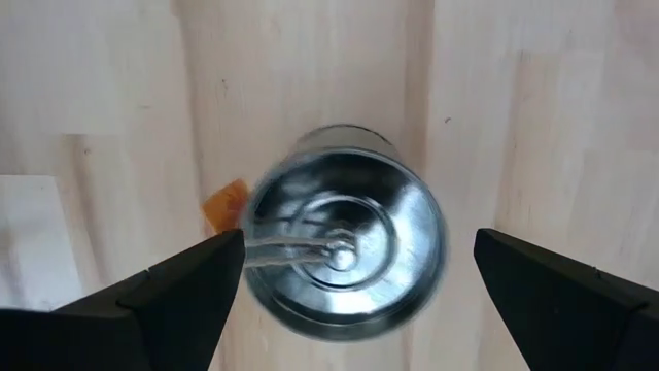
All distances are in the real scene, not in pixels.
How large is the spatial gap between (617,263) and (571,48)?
136 mm

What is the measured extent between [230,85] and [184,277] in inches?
5.64

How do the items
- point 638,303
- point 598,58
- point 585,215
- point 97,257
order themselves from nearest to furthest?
point 638,303 → point 598,58 → point 585,215 → point 97,257

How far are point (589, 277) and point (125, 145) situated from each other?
0.746 feet

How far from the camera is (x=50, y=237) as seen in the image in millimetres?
219

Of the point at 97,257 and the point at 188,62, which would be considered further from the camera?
the point at 97,257

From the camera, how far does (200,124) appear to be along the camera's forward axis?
7.71 inches

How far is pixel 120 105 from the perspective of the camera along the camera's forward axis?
19.5 centimetres

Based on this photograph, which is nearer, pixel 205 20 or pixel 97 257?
pixel 205 20

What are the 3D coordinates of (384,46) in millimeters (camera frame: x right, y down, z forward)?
(28, -77, 180)

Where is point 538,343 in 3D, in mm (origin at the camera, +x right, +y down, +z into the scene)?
(50, 38, 80)

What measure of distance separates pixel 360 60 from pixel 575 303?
0.152m

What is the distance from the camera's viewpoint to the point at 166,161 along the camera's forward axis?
203 millimetres

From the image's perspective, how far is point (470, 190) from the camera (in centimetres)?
19.9

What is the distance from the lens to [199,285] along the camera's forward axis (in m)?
0.078

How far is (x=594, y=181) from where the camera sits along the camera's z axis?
7.67 inches

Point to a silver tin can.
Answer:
(345, 242)

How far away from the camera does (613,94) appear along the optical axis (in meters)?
0.181
